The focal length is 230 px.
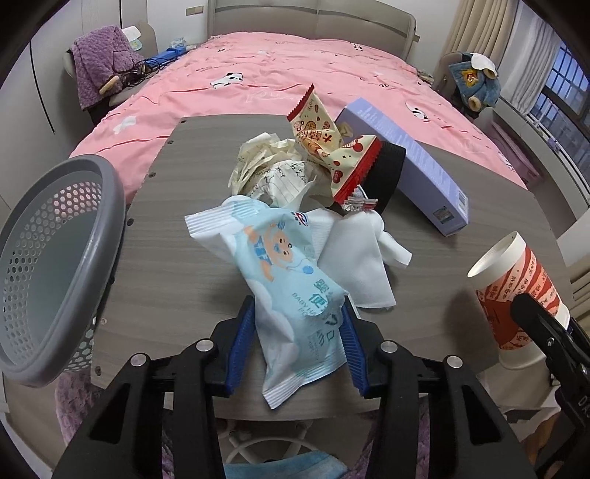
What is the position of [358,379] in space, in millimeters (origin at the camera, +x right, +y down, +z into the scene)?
(23, 47, 72)

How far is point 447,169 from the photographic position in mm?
258

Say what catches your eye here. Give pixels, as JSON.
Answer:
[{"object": "grey perforated basket", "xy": [55, 265]}]

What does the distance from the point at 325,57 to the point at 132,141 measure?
96.8cm

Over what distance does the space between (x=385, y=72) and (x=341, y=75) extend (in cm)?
55.4

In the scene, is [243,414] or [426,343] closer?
[243,414]

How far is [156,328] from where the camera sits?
0.123m

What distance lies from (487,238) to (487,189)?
5.05 inches

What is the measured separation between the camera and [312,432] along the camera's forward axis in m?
0.527

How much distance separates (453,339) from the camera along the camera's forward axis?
0.142 meters

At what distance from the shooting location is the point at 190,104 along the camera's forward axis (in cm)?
39.2

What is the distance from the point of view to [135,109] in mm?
384

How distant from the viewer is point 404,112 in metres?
0.485

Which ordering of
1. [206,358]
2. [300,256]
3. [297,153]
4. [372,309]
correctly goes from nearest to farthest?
[206,358]
[300,256]
[372,309]
[297,153]

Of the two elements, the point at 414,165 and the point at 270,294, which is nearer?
the point at 270,294

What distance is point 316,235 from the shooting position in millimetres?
136

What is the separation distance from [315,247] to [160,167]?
18.2 centimetres

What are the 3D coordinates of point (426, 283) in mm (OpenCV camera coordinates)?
(108, 26, 164)
